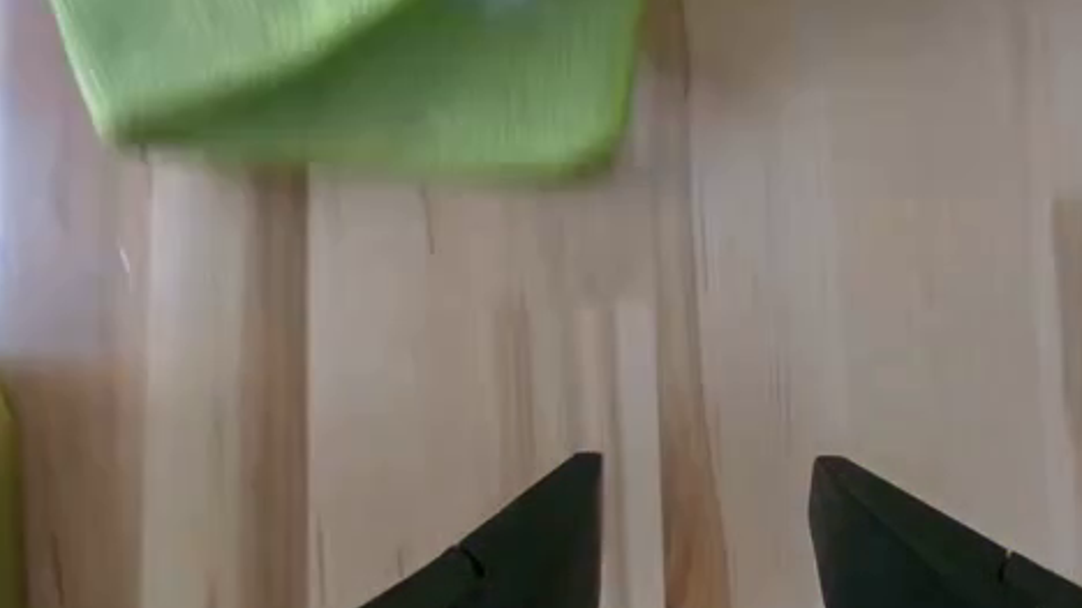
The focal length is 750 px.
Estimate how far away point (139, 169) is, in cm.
18.8
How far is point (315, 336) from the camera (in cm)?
18.3
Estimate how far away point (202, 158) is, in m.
0.187
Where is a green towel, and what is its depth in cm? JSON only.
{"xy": [269, 52], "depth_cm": 16.7}
